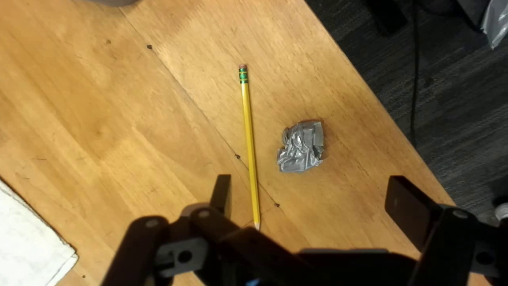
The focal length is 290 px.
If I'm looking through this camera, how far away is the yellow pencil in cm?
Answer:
28.0 centimetres.
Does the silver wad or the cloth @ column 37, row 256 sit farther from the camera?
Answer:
The cloth.
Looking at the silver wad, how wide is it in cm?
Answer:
3.7 centimetres.
